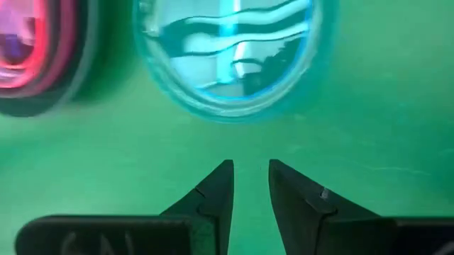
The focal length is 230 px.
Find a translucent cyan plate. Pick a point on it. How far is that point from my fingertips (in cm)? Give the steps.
Where the fingertips would meet: pixel (250, 167), depth ≈ 10.9 cm
Translucent cyan plate: pixel (230, 49), depth ≈ 18.9 cm
Forward = object depth − fingertip depth = 18.9 − 10.9 = 8.0 cm
Right of the fingertips ≈ -0.9 cm
Down from the fingertips ≈ -8.4 cm
Distance = √(forward² + right² + down²) = √(8.0² + (-0.9)² + (-8.4)²) = 11.6 cm
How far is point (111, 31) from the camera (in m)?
0.22
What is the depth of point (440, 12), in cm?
14.4
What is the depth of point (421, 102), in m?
0.16
